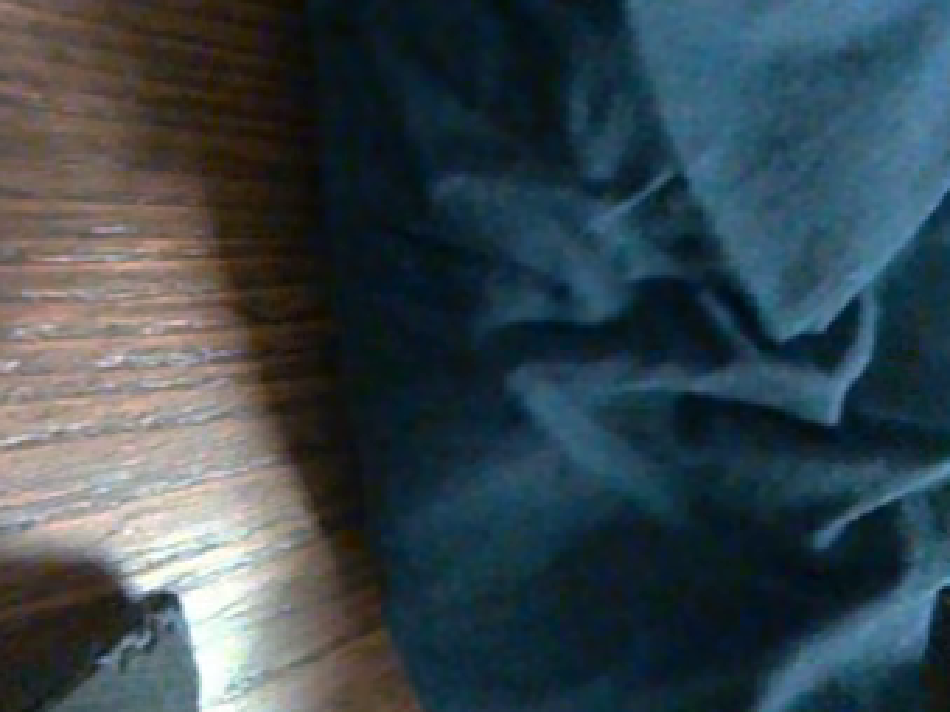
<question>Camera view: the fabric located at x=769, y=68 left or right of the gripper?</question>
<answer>right</answer>
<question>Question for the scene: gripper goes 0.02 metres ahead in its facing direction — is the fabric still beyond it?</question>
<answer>yes</answer>
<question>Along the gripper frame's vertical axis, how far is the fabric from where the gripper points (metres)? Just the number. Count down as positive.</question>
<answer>-0.052</answer>
